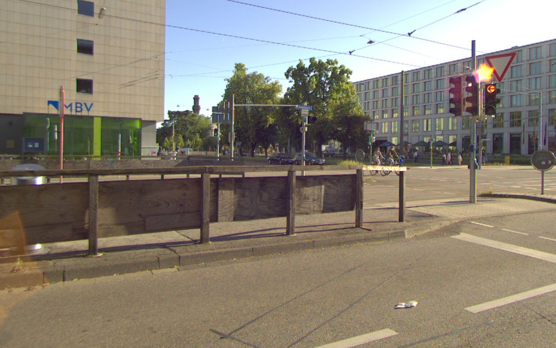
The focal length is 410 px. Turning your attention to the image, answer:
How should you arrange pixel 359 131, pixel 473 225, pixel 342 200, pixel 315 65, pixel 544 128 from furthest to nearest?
pixel 544 128, pixel 315 65, pixel 359 131, pixel 473 225, pixel 342 200

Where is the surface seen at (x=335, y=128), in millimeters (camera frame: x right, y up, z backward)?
(8841, 6709, -61374)

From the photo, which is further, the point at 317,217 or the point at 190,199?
the point at 317,217

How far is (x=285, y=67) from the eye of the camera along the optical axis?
6569 centimetres

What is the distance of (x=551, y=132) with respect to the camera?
70.6m

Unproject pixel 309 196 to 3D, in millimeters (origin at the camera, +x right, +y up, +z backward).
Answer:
(521, -360, -6766)

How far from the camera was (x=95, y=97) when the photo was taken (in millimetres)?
36281

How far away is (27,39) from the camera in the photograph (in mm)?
33562

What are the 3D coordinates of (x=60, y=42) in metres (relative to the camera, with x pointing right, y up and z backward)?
(-18.57, 10.81, -34.77)

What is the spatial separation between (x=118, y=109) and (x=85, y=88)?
3907 millimetres

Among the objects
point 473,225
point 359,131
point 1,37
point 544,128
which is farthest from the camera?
point 544,128

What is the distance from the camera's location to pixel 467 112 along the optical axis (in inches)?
436

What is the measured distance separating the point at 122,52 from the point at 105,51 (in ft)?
4.89

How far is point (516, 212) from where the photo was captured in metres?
9.45

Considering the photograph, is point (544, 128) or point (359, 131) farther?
point (544, 128)

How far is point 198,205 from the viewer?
5805mm

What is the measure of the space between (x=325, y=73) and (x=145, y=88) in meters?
34.4

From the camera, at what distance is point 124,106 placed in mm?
37494

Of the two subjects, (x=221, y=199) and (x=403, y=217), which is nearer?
(x=221, y=199)

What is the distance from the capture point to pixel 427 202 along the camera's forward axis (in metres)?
10.6

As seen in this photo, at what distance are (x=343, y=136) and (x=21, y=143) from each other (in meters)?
42.5

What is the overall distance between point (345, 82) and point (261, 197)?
5439cm

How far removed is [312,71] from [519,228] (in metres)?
59.0
